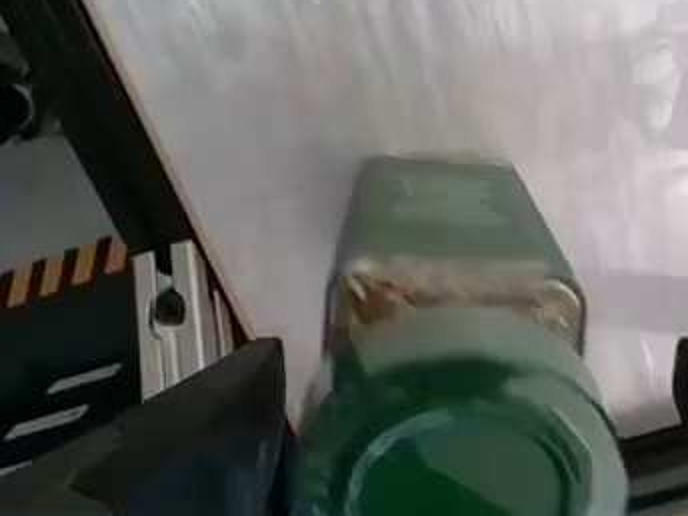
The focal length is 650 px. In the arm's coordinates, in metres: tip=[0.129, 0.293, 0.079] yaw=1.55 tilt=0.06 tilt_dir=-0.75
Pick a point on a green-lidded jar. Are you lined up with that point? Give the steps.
Green-lidded jar: pixel (457, 415)
Going straight down, the gripper lands at: (480, 365)
Offset right in the image ≈ -0.004 m
Offset up in the image ≈ 0.010 m (measured parallel to the ground, though from here the point appears below the landing spot)
Image right, in the arm's axes = (cos(yaw), sin(yaw)) = (cos(1.55), sin(1.55)) = (0.021, 1.000)
Image up, in the arm's axes = (-sin(yaw), cos(yaw)) = (-1.000, 0.021)
Move = offset right × image right + offset up × image up = -0.004 × (0.021, 1.000) + 0.010 × (-1.000, 0.021) = (-0.010, -0.004) m
New position = tip + move = (0.129, 0.293) + (-0.010, -0.004) = (0.119, 0.289) m
Distance to move = √((-0.010)² + (-0.004)²) = 0.011 m
Lined up (within 0.02 m)? 0.011 < 0.02, so yes
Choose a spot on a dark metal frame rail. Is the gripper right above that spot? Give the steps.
Dark metal frame rail: pixel (77, 93)
Going straight down, the gripper lands at: (480, 365)
Offset right in the image ≈ -0.106 m
Offset up in the image ≈ 0.032 m
Image right, in the arm's axes = (cos(yaw), sin(yaw)) = (cos(1.55), sin(1.55)) = (0.021, 1.000)
Image up, in the arm's axes = (-sin(yaw), cos(yaw)) = (-1.000, 0.021)
Move = offset right × image right + offset up × image up = -0.106 × (0.021, 1.000) + 0.032 × (-1.000, 0.021) = (-0.034, -0.105) m
New position = tip + move = (0.129, 0.293) + (-0.034, -0.105) = (0.095, 0.188) m
Distance to move = √((-0.034)² + (-0.105)²) = 0.110 m
Lined up (within 0.02 m)? 0.110 ≥ 0.02, so no
